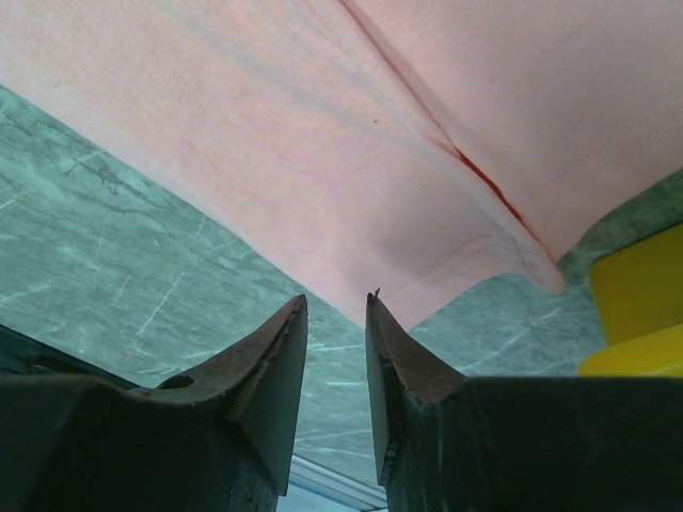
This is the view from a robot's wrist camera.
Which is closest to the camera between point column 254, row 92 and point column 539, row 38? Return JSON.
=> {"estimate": "point column 539, row 38"}
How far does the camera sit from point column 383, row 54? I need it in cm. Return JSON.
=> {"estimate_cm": 13.2}
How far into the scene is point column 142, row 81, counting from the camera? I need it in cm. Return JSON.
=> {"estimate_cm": 15.0}
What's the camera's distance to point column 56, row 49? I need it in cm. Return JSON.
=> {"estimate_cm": 14.5}
